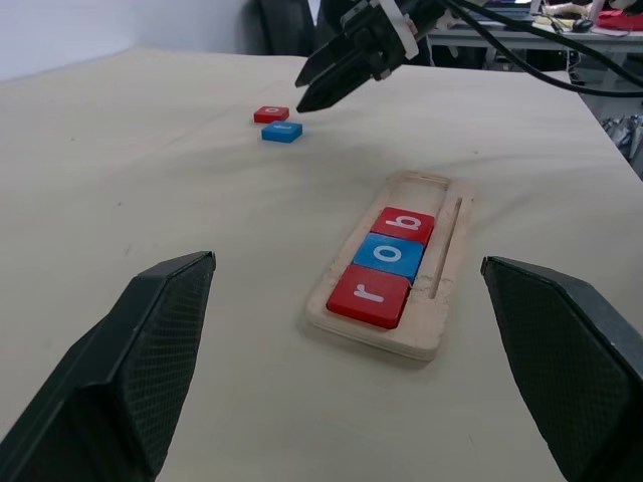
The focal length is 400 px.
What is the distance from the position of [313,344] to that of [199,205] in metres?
0.142

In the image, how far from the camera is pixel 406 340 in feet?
0.514

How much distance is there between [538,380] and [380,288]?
102 millimetres

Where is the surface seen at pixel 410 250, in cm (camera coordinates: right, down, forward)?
(4.6, 0.3, 20.8)

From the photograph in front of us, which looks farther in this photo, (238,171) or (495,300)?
(238,171)

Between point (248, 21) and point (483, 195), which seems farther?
point (248, 21)

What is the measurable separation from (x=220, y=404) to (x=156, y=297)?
86 mm

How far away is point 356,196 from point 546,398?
0.221m

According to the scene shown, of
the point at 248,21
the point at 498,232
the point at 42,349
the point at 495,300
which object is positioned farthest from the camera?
the point at 248,21

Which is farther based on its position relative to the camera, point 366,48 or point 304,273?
point 366,48

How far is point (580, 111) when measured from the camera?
45.4cm

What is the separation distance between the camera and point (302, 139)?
378 millimetres

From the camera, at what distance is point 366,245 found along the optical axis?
212 mm

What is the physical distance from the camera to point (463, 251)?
0.234 metres

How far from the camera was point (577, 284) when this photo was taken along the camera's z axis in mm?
74

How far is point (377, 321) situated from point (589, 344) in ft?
0.336

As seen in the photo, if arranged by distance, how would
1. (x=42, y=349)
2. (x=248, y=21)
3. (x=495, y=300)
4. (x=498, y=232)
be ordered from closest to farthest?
1. (x=495, y=300)
2. (x=42, y=349)
3. (x=498, y=232)
4. (x=248, y=21)

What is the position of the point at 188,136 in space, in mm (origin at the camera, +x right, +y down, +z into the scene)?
(-133, -108, 389)

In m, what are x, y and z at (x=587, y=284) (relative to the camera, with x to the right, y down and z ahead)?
(0.050, 0.007, 0.074)

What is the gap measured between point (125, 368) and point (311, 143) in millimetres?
331

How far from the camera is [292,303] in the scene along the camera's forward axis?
7.75 inches

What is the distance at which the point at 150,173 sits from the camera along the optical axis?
0.316 metres

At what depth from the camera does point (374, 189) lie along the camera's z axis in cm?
29.5
